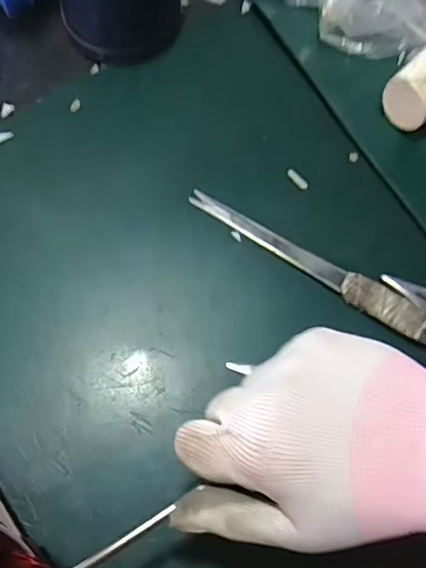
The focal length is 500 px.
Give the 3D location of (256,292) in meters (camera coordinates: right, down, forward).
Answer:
(0.030, 0.012, 0.391)

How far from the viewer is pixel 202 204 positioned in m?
0.417

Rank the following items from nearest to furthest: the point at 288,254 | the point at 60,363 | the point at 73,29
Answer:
the point at 60,363, the point at 288,254, the point at 73,29

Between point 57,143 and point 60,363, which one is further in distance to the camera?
point 57,143

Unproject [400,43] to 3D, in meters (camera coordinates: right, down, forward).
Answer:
(0.144, -0.183, 0.481)

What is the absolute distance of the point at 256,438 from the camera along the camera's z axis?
8.10 inches

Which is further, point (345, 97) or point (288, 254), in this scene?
point (345, 97)

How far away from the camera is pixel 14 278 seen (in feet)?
1.227

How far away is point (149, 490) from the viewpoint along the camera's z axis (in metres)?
0.320

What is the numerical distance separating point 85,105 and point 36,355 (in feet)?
0.719

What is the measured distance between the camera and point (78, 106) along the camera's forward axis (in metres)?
0.444

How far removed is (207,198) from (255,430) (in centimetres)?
24.5

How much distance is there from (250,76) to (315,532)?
1.244ft

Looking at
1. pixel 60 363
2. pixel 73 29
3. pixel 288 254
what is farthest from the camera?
pixel 73 29

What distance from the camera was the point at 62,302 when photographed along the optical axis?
1.222 ft

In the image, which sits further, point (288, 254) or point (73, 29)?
point (73, 29)

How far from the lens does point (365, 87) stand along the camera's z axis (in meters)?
0.486

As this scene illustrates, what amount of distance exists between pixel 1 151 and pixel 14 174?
2.6 cm

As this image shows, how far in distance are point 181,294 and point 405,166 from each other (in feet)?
0.736

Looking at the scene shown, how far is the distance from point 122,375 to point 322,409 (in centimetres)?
18.8

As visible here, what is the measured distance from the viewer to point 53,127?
43.4 centimetres

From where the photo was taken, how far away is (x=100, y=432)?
1.102ft

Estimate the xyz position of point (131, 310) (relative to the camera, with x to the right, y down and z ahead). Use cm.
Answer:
(-6.5, 2.4, 37.8)
